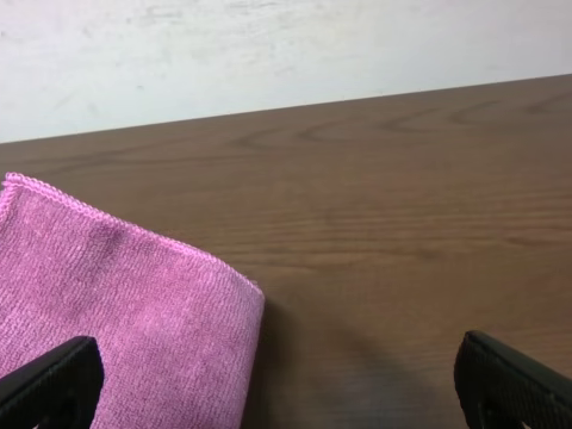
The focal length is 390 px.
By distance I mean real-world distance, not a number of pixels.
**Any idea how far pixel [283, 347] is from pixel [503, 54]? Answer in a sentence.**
That's roughly 57.4 centimeters.

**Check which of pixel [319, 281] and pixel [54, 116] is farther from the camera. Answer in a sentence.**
Pixel [54, 116] is further away.

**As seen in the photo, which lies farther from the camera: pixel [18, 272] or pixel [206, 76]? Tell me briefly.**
Probably pixel [206, 76].

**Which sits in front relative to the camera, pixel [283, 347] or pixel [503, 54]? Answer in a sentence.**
I'd say pixel [283, 347].

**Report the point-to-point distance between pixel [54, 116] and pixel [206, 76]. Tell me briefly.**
25.4 centimeters

